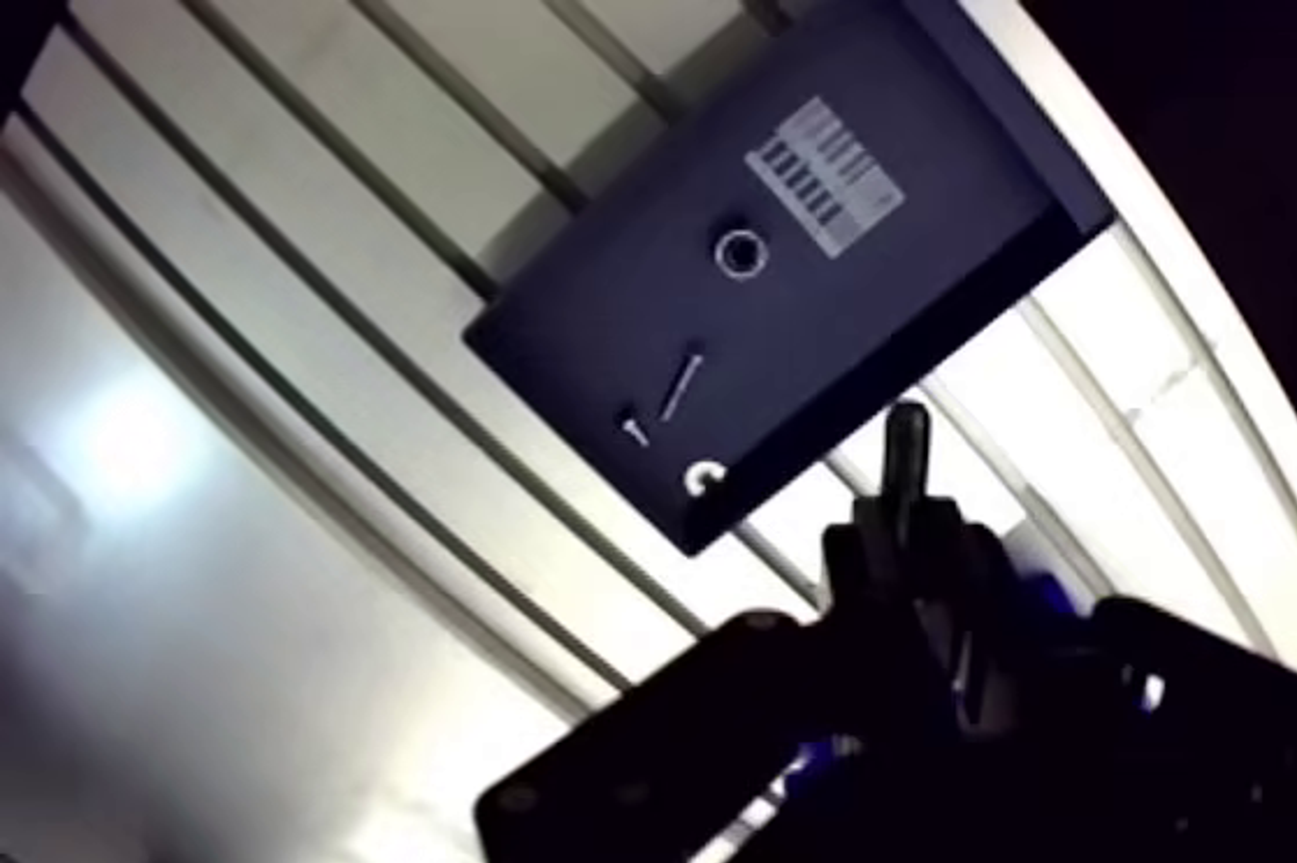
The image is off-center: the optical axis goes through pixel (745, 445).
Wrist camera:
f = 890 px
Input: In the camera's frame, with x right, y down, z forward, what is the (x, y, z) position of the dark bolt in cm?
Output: (3.1, 0.2, 17.4)
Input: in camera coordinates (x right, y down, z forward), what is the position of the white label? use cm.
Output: (3.1, -9.9, 30.9)
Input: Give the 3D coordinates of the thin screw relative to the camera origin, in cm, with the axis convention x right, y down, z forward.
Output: (-2.7, -2.2, 34.0)
